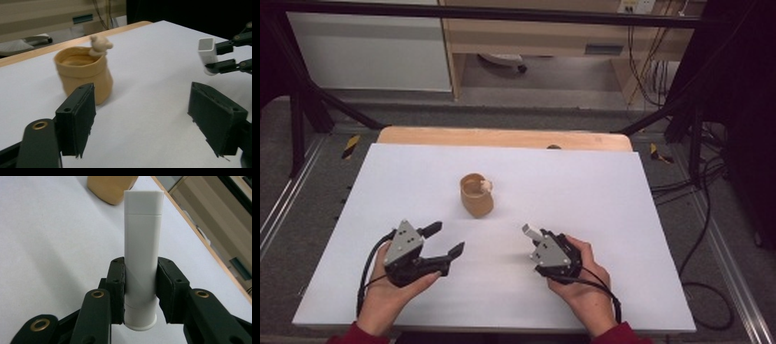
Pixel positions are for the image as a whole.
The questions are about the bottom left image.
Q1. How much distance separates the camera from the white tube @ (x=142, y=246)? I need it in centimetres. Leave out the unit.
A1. 8.2

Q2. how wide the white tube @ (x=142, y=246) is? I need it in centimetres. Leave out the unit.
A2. 1.8

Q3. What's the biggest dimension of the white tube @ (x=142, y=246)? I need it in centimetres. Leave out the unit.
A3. 8.0

